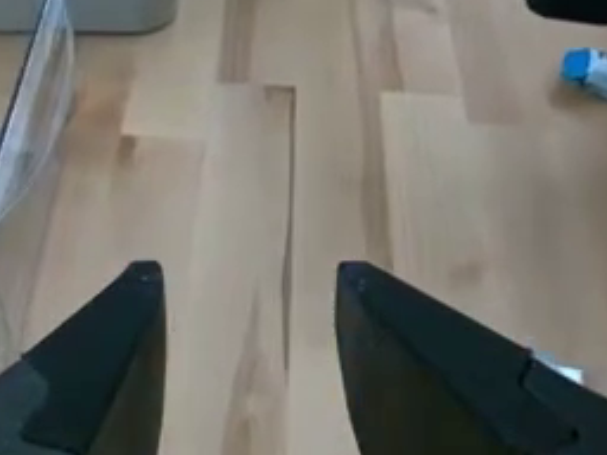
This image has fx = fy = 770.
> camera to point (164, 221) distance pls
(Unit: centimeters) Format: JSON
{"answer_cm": 34.6}
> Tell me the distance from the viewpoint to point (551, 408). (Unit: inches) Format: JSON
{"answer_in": 2.8}
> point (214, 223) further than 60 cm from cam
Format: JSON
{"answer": false}
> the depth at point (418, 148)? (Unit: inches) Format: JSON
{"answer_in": 15.3}
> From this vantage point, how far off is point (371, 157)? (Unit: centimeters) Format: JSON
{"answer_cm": 38.2}
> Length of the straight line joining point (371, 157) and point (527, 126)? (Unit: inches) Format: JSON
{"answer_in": 3.3}
